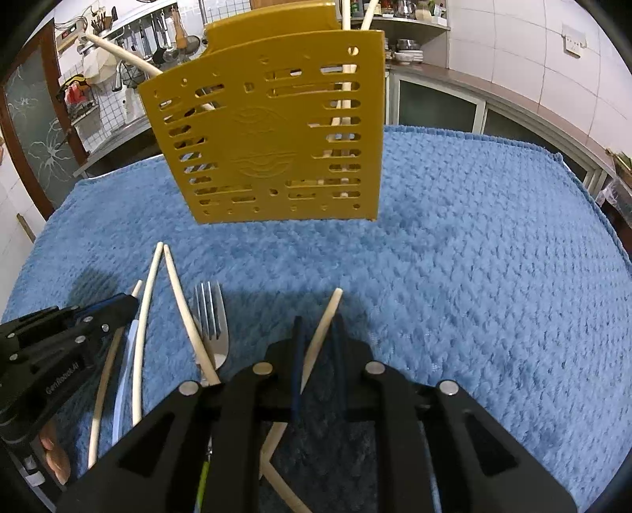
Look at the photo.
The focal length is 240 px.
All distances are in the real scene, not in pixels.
What is the direct line distance between the spot at <444, 357> and the spot at <368, 255>?
Answer: 7.8 centimeters
Please report the distance between the lens and the spot at <320, 366>.
Answer: 11.1 centimeters
Tell me if the spot at <444, 357> is beyond 4 centimeters from the camera.
Answer: Yes
